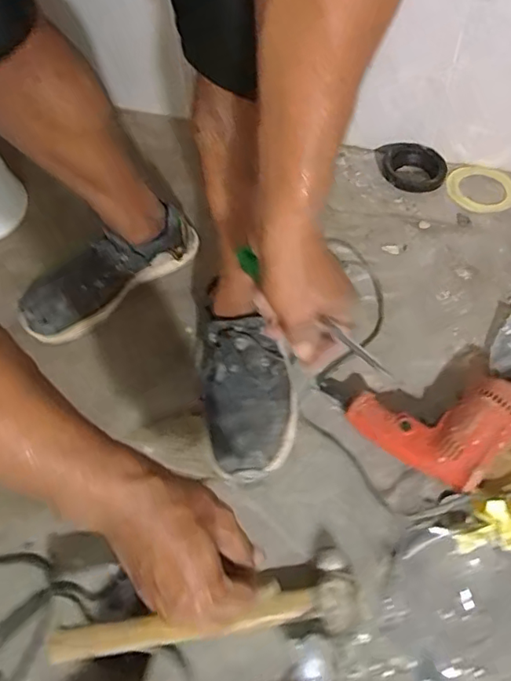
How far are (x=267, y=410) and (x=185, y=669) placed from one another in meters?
0.269

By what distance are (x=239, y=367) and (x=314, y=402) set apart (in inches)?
5.05

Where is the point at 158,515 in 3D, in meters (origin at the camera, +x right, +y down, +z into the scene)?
(-0.064, 0.115, 0.373)

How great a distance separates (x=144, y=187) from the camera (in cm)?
73.6

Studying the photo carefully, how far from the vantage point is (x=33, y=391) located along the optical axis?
13.08 inches

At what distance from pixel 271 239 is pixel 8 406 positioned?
0.676 feet

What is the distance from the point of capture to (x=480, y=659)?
55.9cm

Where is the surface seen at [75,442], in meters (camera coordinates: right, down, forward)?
(-0.113, 0.062, 0.344)

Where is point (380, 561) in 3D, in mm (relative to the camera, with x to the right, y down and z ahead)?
(138, 238, 608)

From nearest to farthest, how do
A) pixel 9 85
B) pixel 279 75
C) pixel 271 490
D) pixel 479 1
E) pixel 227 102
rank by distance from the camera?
pixel 279 75, pixel 227 102, pixel 9 85, pixel 271 490, pixel 479 1

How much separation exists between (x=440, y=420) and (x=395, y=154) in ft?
1.828

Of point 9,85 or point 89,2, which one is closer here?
point 9,85

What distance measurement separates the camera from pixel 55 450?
13.21 inches

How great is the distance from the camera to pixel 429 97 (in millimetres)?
893

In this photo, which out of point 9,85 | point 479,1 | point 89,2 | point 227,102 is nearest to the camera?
point 227,102

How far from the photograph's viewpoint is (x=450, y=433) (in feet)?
2.077

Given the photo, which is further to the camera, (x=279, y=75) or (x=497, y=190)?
(x=497, y=190)

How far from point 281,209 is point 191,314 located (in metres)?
0.442

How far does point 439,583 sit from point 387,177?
652 millimetres

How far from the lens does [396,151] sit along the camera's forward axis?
972 millimetres

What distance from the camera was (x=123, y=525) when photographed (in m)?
0.377

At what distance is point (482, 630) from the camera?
56.9 cm

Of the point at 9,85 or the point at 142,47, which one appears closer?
the point at 9,85
